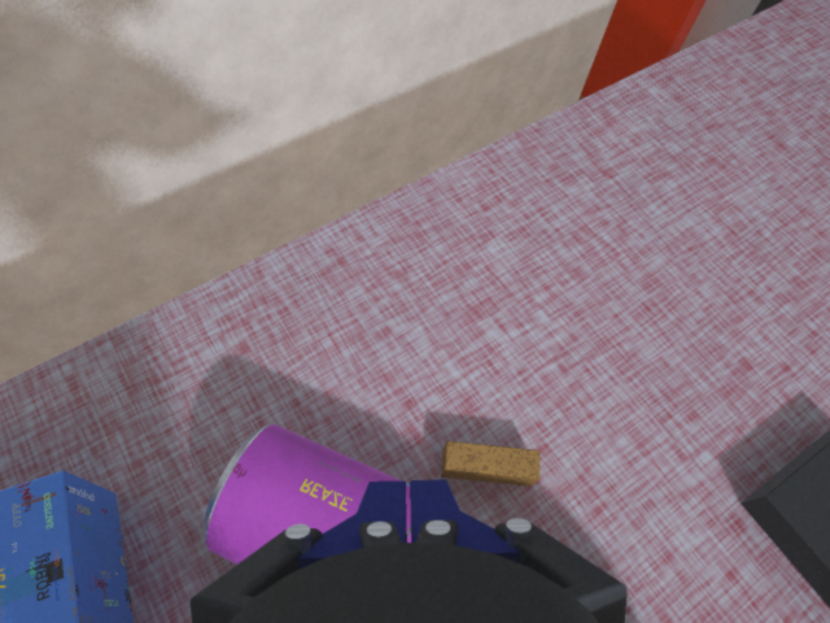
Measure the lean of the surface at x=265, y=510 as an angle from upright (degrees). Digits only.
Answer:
75
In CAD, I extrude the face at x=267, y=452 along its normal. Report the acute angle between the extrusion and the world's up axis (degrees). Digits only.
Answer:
27
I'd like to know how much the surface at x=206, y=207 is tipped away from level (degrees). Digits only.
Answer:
90
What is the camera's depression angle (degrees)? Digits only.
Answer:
62
